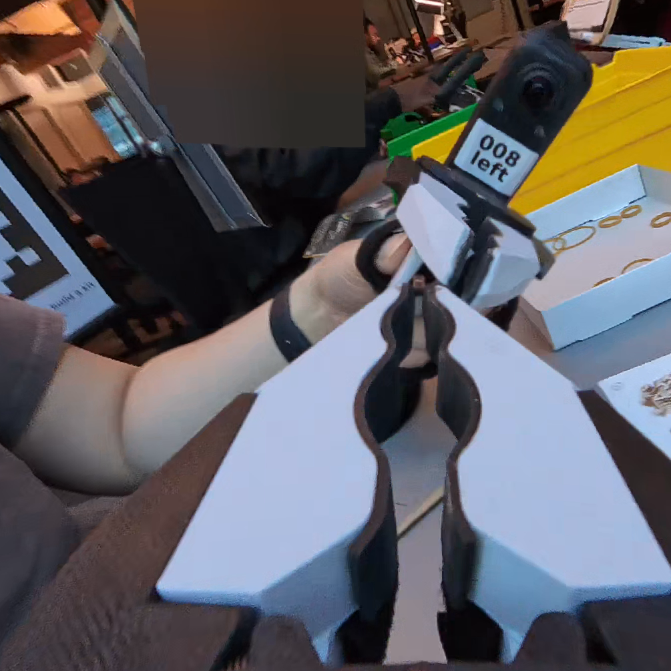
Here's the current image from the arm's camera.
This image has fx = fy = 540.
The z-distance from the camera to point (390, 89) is 122 cm.
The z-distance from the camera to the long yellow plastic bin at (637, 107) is 44 cm.
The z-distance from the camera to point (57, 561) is 35 cm.
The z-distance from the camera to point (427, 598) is 25 cm.
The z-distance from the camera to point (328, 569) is 7 cm.
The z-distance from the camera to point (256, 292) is 128 cm.
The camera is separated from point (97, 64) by 85 cm.
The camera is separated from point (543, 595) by 6 cm.
